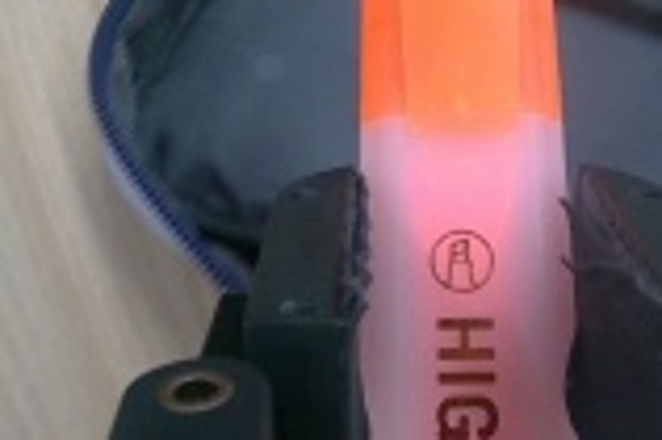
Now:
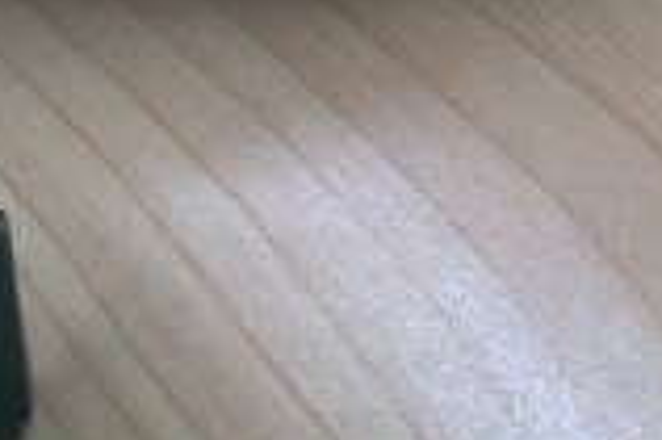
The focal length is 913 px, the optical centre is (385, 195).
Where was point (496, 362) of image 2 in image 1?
out of view
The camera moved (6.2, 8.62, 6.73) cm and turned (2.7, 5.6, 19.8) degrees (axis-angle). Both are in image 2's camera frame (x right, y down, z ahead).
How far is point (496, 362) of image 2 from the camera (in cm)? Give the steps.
Same point in image 1: out of view, so can't triangulate
Estimated depth ≈ 9.8 cm
